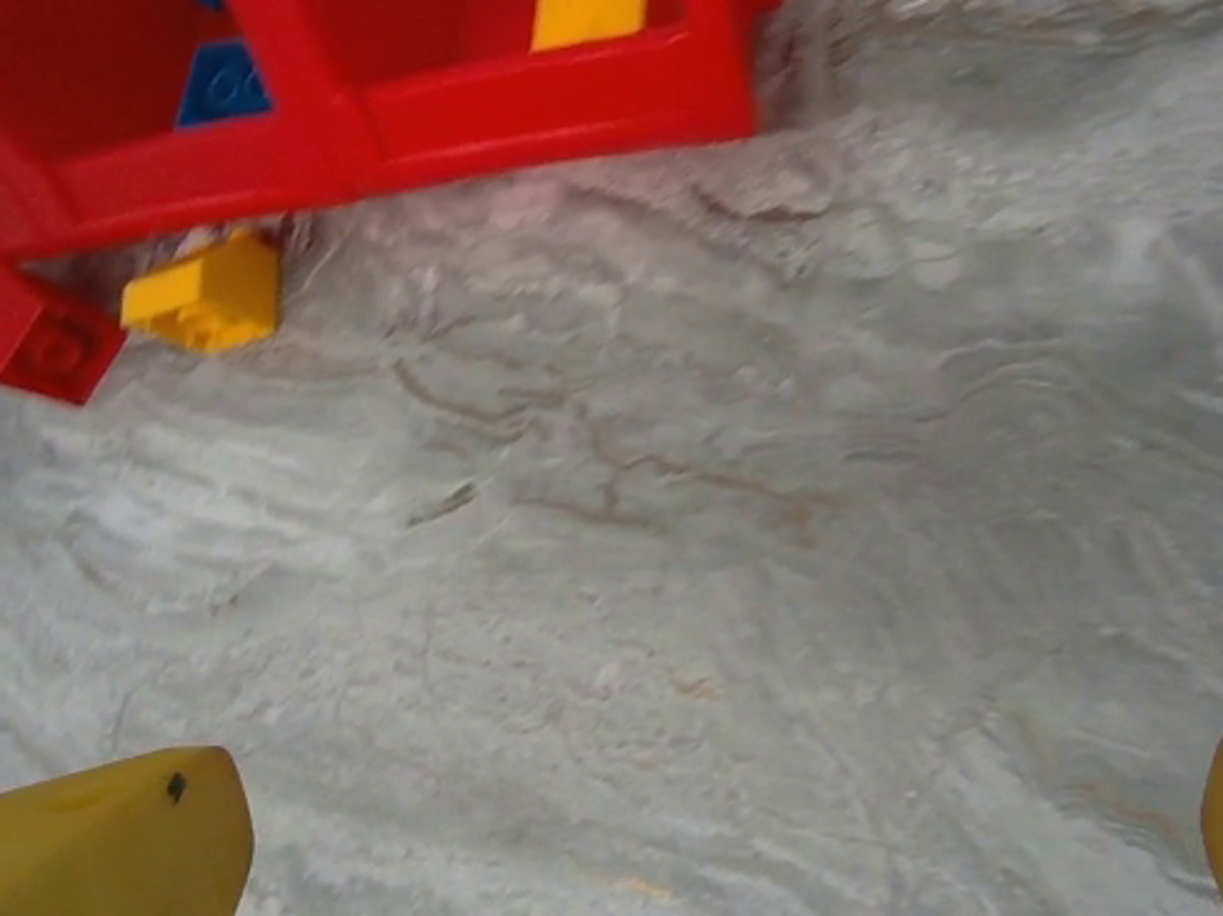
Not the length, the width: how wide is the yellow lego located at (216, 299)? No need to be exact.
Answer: About 4 centimeters, judging by the image.
